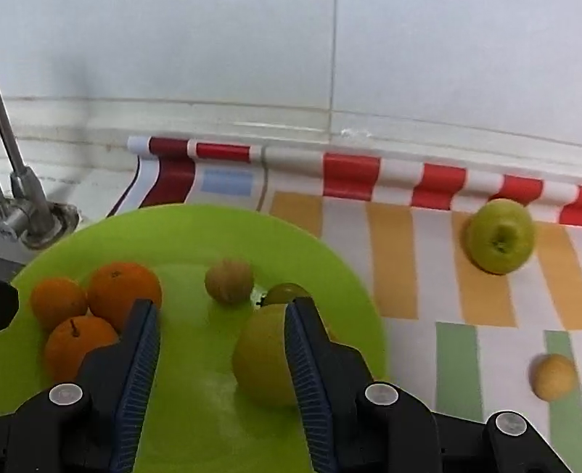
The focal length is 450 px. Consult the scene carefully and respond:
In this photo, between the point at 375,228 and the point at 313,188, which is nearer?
the point at 375,228

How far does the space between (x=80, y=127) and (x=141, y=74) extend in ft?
0.255

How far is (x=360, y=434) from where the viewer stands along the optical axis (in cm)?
7.6

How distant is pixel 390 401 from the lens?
0.257 ft

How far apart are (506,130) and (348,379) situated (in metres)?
0.292

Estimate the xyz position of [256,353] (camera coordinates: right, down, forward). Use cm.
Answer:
(-1.4, 5.2, 19.2)

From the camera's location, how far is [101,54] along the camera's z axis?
1.017ft

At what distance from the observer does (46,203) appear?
31.1 cm

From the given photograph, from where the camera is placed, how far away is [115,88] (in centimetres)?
33.1

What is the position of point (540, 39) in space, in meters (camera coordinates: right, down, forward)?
(0.182, -0.130, 0.258)

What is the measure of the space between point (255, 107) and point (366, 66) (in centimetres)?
9.1

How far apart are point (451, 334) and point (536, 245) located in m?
0.121

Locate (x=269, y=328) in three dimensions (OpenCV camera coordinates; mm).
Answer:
(-9, 41, 195)

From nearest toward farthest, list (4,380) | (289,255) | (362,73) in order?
(4,380)
(289,255)
(362,73)

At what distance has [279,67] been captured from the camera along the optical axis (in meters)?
0.304

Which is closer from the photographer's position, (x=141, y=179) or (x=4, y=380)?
(x=4, y=380)

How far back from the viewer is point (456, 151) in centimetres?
32.2

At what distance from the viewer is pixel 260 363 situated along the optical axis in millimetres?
191

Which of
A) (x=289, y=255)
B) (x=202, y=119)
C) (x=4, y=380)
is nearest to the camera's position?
(x=4, y=380)

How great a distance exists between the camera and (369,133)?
0.330 metres

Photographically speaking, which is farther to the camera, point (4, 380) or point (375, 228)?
point (375, 228)

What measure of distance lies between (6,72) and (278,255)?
0.300m

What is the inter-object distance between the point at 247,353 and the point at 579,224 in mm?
301
